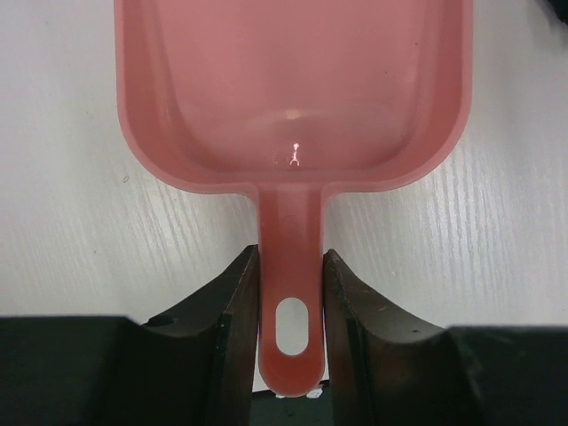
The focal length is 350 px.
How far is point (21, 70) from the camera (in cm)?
16.7
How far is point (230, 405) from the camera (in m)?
0.075
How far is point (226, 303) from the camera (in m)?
0.087
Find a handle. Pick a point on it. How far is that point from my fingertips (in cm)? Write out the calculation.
Where the fingertips would meet: pixel (290, 258), depth ≈ 14.9 cm
Handle: pixel (288, 210), depth ≈ 13.5 cm
Ahead = object depth - fingertip depth = 13.5 - 14.9 = -1.4 cm
Right of the fingertips ≈ -0.1 cm
Down from the fingertips ≈ -2.0 cm
Total distance = √(ahead² + right² + down²) = √((-1.4)² + (-0.1)² + (-2.0)²) = 2.4 cm
